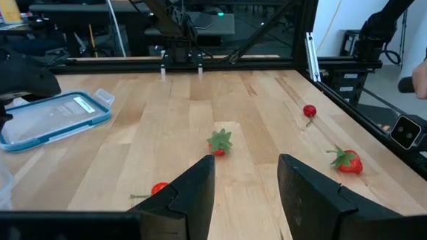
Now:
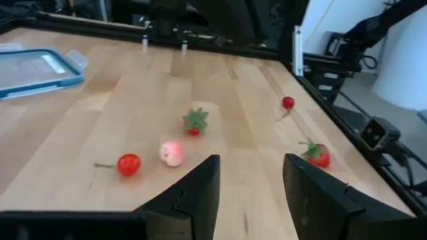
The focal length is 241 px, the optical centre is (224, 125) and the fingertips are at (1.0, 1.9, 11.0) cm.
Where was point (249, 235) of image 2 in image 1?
out of view
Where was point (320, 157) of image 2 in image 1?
[351, 163]
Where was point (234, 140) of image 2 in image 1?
[259, 156]
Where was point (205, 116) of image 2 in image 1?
[228, 136]
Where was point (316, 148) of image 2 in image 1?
[345, 155]
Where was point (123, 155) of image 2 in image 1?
[155, 184]
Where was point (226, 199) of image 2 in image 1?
[261, 217]
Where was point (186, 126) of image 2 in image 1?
[211, 149]
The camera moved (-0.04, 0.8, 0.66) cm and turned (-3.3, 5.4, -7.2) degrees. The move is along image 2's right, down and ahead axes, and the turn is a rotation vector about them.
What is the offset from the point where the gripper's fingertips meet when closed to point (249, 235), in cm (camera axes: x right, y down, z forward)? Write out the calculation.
Same point in image 1: out of view, so can't triangulate
Depth by eye ≈ 24.1 cm
Right of the camera = (x - centre x) · depth / focal length = (249 - 224) · 24.1 / 241 = 2.5 cm
Down from the camera = (y - centre y) · depth / focal length = (235 - 125) · 24.1 / 241 = 11.0 cm
Offset = (right, down, depth) - fingertips = (2.5, 11.0, 24.1) - (1.0, 1.9, 11.0) = (1.5, 9.1, 13.1) cm
Between the fingers? no
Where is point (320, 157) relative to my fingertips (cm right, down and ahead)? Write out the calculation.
Same point in image 1: (351, 163)
Lens distortion: small
Corrected for the turn = (351, 163) rotated by (3.3, -5.4, 7.2) degrees = (318, 161)
Shift in y = 161 - 157 = 4 px, too small to triangulate
Depth by eye ≈ 33.7 cm
Right of the camera = (x - centre x) · depth / focal length = (320 - 224) · 33.7 / 241 = 13.4 cm
Down from the camera = (y - centre y) · depth / focal length = (157 - 125) · 33.7 / 241 = 4.5 cm
Offset = (right, down, depth) - fingertips = (13.4, 4.5, 33.7) - (1.0, 1.9, 11.0) = (12.4, 2.6, 22.7) cm
Between the fingers? no
